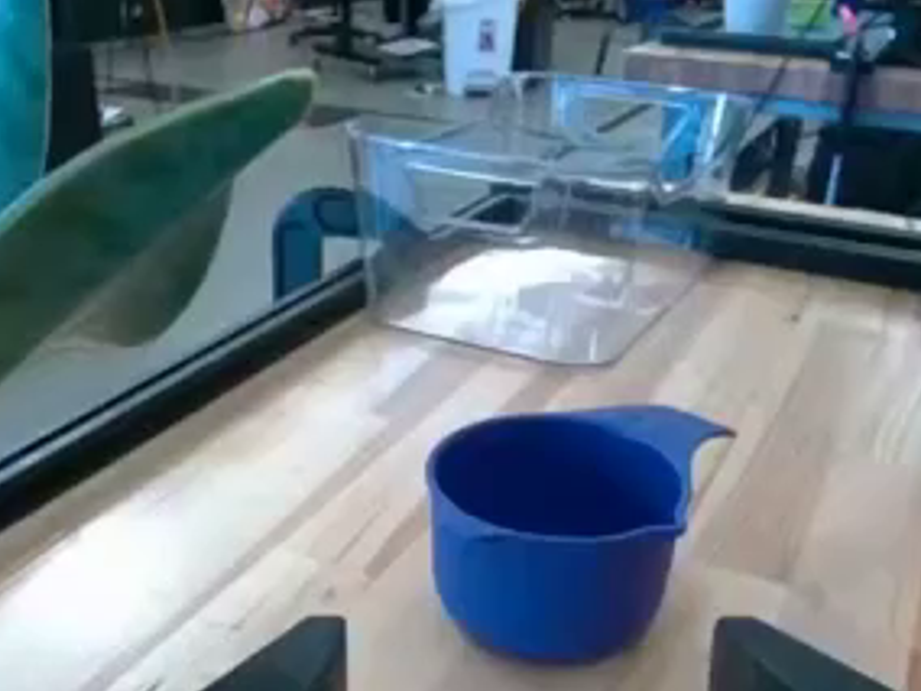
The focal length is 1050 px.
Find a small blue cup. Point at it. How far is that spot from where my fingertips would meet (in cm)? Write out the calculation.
Where the fingertips would meet: pixel (545, 669), depth: about 11.0 cm
Small blue cup: pixel (559, 488), depth: about 37.6 cm
Forward = object depth - fingertip depth = 37.6 - 11.0 = 26.6 cm
Right of the fingertips: about 2.9 cm
Down from the fingertips: about -1.8 cm
Distance = sqrt(forward^2 + right^2 + down^2) = sqrt(26.6^2 + 2.9^2 + (-1.8)^2) = 26.8 cm
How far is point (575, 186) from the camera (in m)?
0.513
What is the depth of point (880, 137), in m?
1.604
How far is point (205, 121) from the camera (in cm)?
7.7
